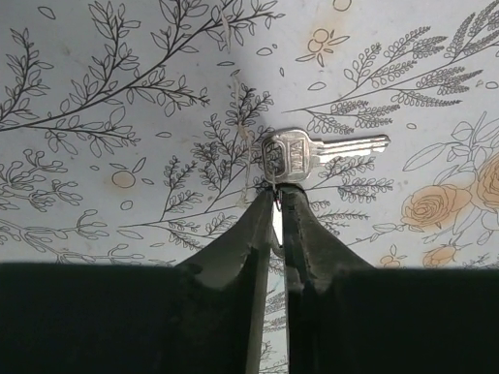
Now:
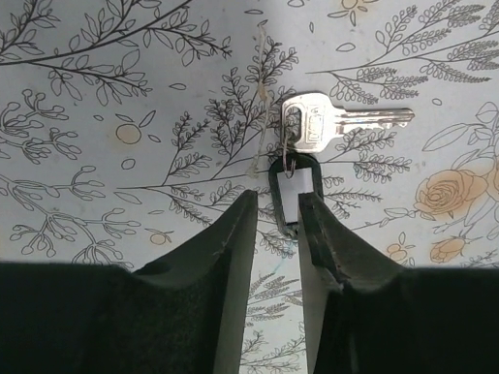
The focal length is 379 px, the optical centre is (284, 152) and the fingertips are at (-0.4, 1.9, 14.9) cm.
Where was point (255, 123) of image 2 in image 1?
[239, 160]
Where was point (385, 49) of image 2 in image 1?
[354, 84]
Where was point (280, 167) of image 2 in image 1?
[268, 196]
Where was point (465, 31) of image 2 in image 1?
[431, 61]
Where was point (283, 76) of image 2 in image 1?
[260, 117]
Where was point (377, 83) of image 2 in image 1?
[351, 115]
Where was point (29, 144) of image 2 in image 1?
[35, 196]
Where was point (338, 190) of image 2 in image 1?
[326, 212]
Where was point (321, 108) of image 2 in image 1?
[299, 142]
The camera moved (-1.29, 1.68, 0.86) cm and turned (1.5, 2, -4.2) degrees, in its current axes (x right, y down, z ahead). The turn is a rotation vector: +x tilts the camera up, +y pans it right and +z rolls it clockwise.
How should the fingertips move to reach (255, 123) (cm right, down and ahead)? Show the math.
Match in image 1: (239, 160)
Lens distortion: small
Corrected for the turn = (239, 160) rotated by (-1.5, -2, 4.2) degrees = (225, 166)
Shift in y = 166 - 123 = 43 px
Pixels from centre = 166 - 152 = 14 px
Depth = (focal length * move down - pixels from centre * move ahead) / shift = (379 * 1.68 - 14 * 0.86) / 43 = (636.72 - 12.04) / 43 = 624.68 / 43 = 14.5 cm
Right of the camera = (x - centre x) * depth / focal length = (255 - 284) * 14.5 / 379 = -1.1 cm
Down from the camera = (y - centre y) * depth / focal length = (123 - 152) * 14.5 / 379 = -1.1 cm
From the fingertips = (right, down, depth) - fingertips = (-1.1, -1.1, 14.5) - (-0.4, 1.9, 14.9) = (-0.7, -3.0, -0.4) cm
Between the fingers? no
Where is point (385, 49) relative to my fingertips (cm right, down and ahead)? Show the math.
Match in image 1: (354, 84)
Lens distortion: small
Corrected for the turn = (354, 84) rotated by (-1.5, -2, 4.2) degrees = (345, 99)
Shift in y = 99 - 49 = 50 px
Pixels from centre = 99 - 152 = -53 px
Depth = (focal length * move down - pixels from centre * move ahead) / shift = (379 * 1.68 - (-53) * 0.86) / 50 = (636.72 - (-45.58)) / 50 = 682.3 / 50 = 13.6 cm
Right of the camera = (x - centre x) * depth / focal length = (385 - 284) * 13.6 / 379 = 3.6 cm
Down from the camera = (y - centre y) * depth / focal length = (49 - 152) * 13.6 / 379 = -3.7 cm
From the fingertips = (right, down, depth) - fingertips = (3.6, -3.7, 13.6) - (-0.4, 1.9, 14.9) = (4.0, -5.6, -1.3) cm
Between the fingers? no
